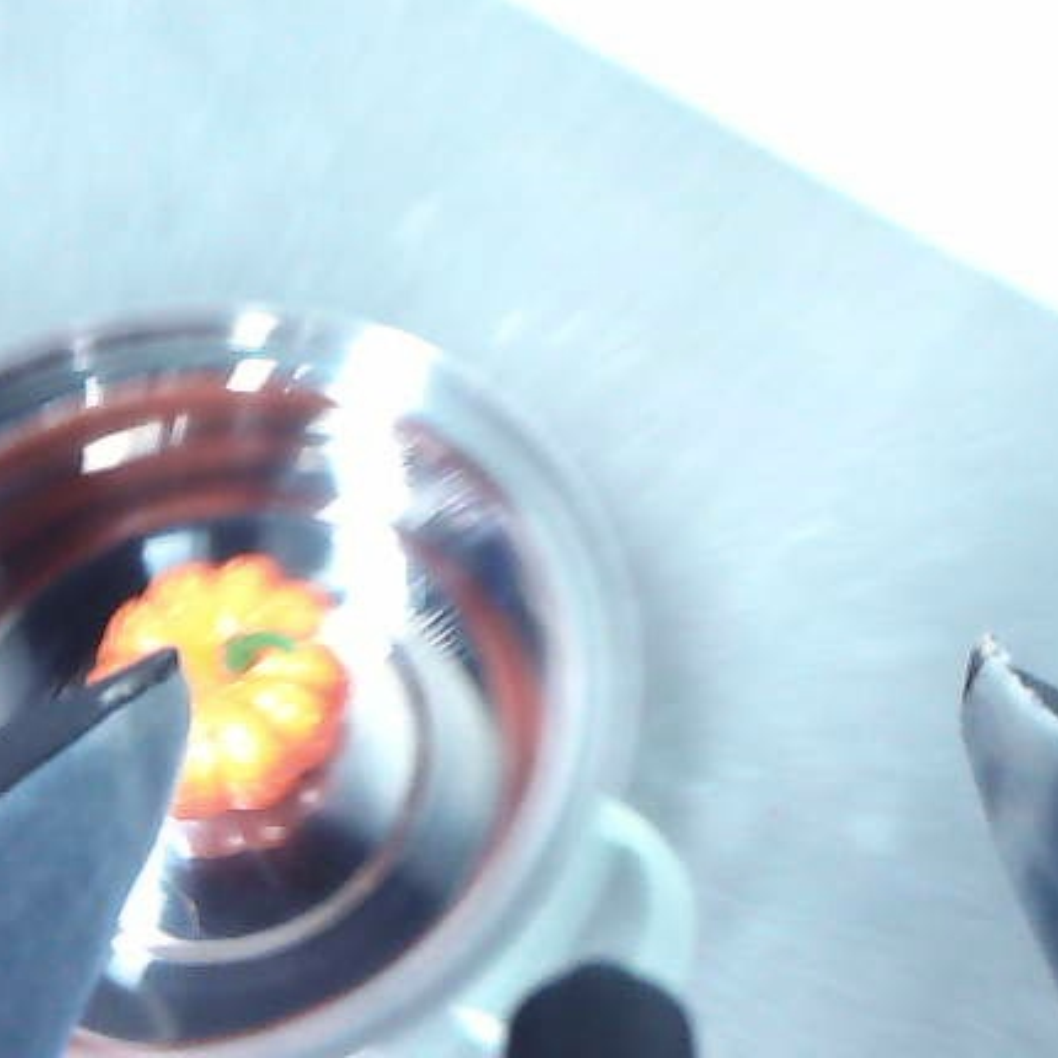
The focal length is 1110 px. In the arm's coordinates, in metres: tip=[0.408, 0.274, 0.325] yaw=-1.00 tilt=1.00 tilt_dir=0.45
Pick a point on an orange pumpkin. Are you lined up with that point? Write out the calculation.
Orange pumpkin: pixel (254, 702)
Going straight down, the gripper lands at: (426, 975)
Error right in the image ~ -0.057 m
Error up in the image ~ 0.077 m
Image right, in the arm's axes = (cos(yaw), sin(yaw)) = (cos(-1.00), sin(-1.00)) = (0.540, -0.841)
Image up, in the arm's axes = (-sin(yaw), cos(yaw)) = (0.841, 0.540)
Move = error right * image right + error up * image up = -0.057 * (0.540, -0.841) + 0.077 * (0.841, 0.540) = (0.034, 0.090) m
Goal = tip + move = (0.408, 0.274) + (0.034, 0.090) = (0.442, 0.364) m
Length of the move = sqrt(0.034**2 + 0.090**2) = 0.096 m
Lined up (within 0.02 m)? 0.096 >= 0.02, so no
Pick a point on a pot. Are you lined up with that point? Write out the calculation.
Pot: pixel (586, 591)
Going straight down, the gripper lands at: (426, 975)
Error right in the image ~ 0.038 m
Error up in the image ~ 0.107 m
Image right, in the arm's axes = (cos(yaw), sin(yaw)) = (cos(-1.00), sin(-1.00)) = (0.540, -0.841)
Image up, in the arm's axes = (-sin(yaw), cos(yaw)) = (0.841, 0.540)
Move = error right * image right + error up * image up = 0.038 * (0.540, -0.841) + 0.107 * (0.841, 0.540) = (0.111, 0.026) m
Goal = tip + move = (0.408, 0.274) + (0.111, 0.026) = (0.519, 0.300) m
Length of the move = sqrt(0.111**2 + 0.026**2) = 0.114 m
Lined up (within 0.02 m)? 0.114 >= 0.02, so no
